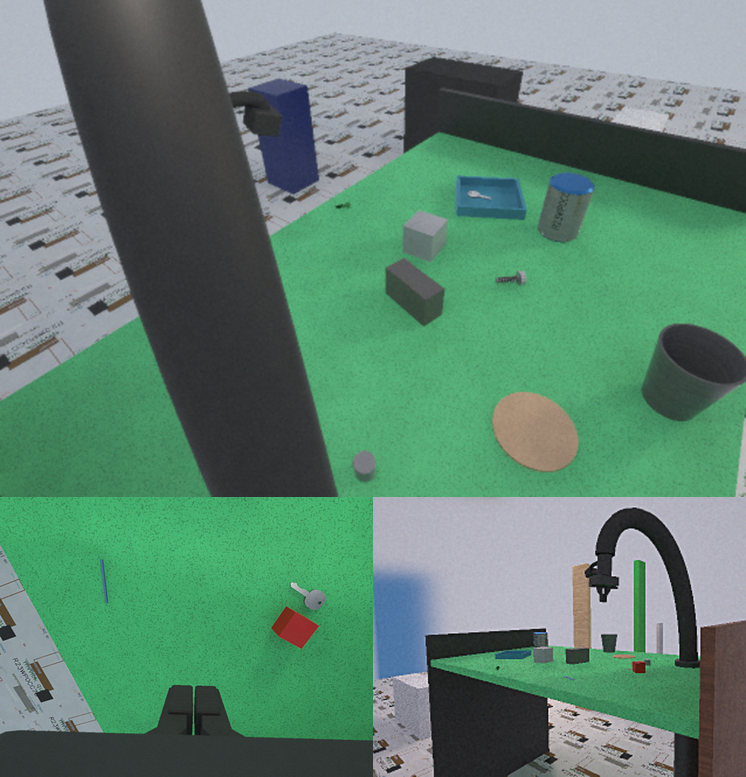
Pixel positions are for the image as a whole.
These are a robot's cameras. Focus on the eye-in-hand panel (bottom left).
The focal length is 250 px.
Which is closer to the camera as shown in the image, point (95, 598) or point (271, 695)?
point (95, 598)

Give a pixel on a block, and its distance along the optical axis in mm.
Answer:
(294, 627), 284 mm

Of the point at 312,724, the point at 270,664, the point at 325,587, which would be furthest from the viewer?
the point at 312,724

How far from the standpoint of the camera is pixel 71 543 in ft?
0.975

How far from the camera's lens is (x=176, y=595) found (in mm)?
312

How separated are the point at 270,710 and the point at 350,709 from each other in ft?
0.363

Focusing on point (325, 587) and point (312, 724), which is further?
point (312, 724)

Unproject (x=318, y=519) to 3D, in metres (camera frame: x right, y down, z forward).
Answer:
(0.145, -0.129, 0.275)

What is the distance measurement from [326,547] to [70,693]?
4.303ft

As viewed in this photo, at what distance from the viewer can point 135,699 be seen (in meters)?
0.366

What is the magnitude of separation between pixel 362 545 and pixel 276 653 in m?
0.155

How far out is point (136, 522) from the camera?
286 mm

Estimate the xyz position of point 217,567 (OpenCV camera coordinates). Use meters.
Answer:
(0.036, -0.082, 0.298)

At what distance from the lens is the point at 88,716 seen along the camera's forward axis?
1.326 metres

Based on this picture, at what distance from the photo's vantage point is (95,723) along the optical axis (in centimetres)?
133.9

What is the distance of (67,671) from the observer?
1240 millimetres

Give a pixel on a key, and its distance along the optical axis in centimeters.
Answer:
(310, 597), 30.0 centimeters

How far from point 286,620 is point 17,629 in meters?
1.272

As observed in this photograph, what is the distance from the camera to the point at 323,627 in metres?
0.316
